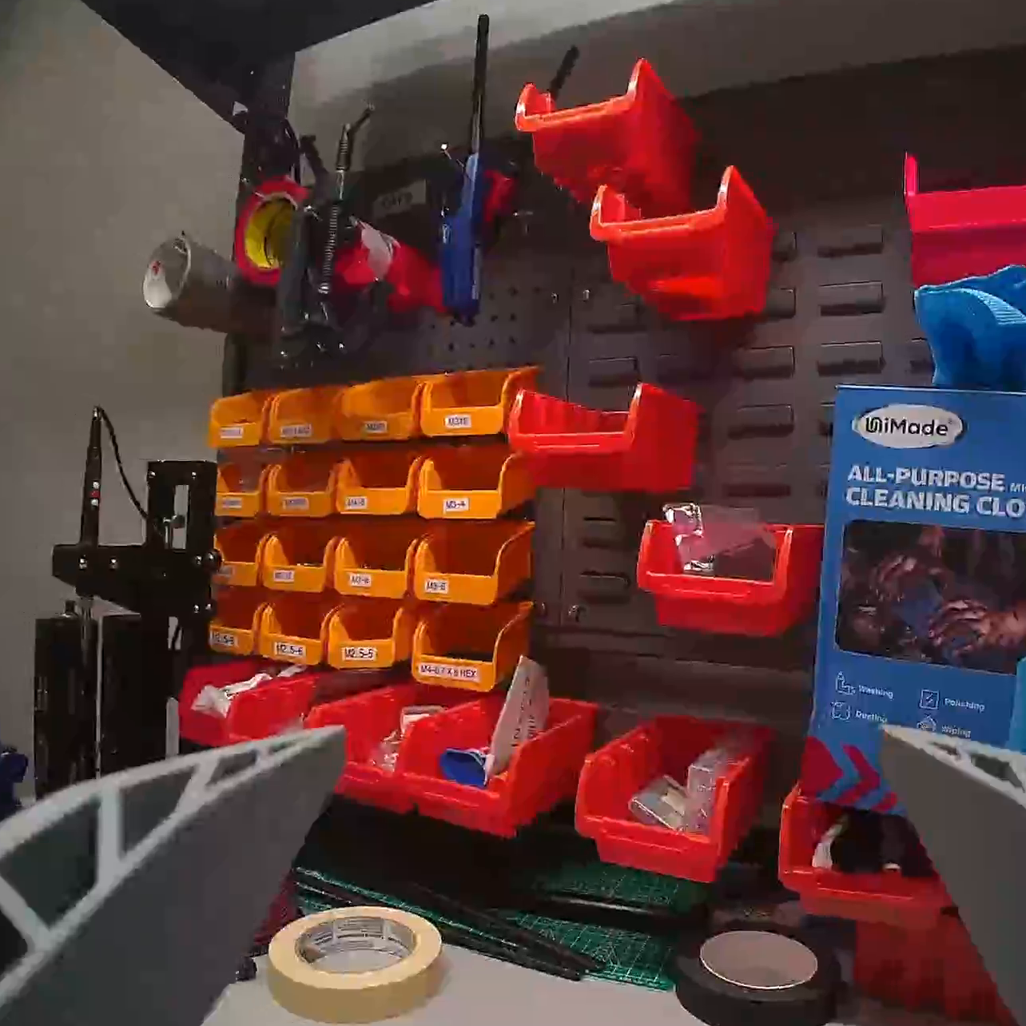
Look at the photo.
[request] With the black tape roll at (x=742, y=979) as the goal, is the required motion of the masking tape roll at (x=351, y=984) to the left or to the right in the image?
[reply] Right.
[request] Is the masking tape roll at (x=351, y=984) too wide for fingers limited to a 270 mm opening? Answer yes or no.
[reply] No.
